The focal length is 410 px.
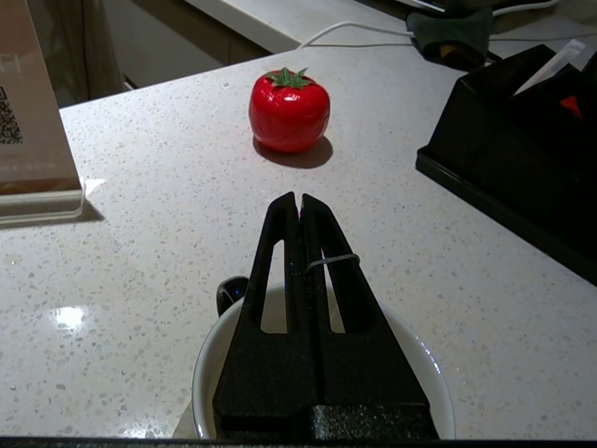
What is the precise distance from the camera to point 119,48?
1.164 metres

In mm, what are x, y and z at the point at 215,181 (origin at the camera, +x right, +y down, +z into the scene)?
(-74, -37, 353)

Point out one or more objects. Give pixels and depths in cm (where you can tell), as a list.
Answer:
- cup (204,367): 13.9 cm
- thin grey string (333,260)

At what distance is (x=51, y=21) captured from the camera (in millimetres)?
1342

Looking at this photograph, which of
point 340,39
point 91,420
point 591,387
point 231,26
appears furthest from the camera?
point 231,26

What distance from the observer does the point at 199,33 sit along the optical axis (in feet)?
2.679

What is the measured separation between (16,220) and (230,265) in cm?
16.8

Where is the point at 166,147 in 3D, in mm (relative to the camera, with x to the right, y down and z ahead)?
(-126, -73, 377)

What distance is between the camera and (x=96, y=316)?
0.247 metres

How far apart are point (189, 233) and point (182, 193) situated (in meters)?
0.046

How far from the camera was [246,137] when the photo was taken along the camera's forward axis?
40.5cm

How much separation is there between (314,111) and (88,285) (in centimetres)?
23.1

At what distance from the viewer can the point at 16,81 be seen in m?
0.241

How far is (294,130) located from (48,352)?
25.4 cm

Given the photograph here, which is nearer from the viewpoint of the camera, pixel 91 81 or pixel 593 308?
pixel 593 308

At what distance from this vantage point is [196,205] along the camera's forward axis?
0.330 m

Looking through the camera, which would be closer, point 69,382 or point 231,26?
point 69,382

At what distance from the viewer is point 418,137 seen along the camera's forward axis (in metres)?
0.448
